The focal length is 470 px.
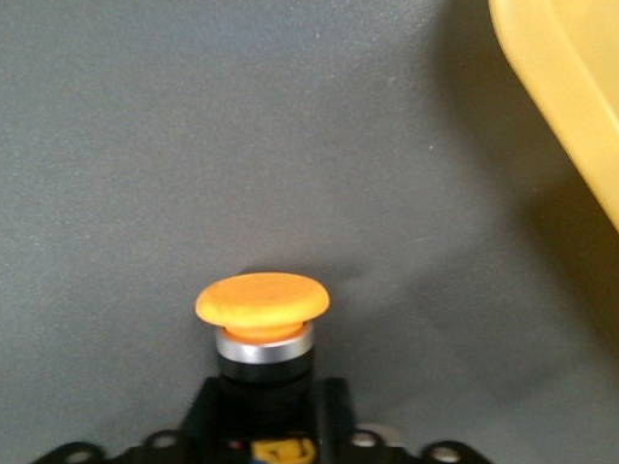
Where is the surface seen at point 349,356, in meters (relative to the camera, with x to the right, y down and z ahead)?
(0.014, 0.043, 0.161)

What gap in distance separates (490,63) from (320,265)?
82mm

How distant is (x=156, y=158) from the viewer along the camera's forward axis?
147 millimetres

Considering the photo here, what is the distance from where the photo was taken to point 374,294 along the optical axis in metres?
0.158

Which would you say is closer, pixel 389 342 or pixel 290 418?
pixel 290 418

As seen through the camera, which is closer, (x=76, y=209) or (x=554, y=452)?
(x=76, y=209)

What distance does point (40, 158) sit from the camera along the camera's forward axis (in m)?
0.145

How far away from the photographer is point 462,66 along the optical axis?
146 mm

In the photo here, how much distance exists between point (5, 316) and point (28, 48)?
0.087 metres

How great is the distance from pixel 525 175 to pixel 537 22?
0.170ft

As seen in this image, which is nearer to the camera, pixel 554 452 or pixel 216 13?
pixel 216 13

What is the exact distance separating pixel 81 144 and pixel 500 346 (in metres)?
0.155

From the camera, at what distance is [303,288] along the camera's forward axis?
138 millimetres

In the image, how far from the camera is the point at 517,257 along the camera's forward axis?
157 millimetres

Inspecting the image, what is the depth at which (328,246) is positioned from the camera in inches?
6.08

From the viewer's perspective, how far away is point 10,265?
0.491 ft

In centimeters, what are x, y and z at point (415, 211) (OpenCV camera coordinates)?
(3.5, -0.7, 15.4)

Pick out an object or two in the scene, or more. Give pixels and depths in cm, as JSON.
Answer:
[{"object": "cap", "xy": [263, 299], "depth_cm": 13.2}]
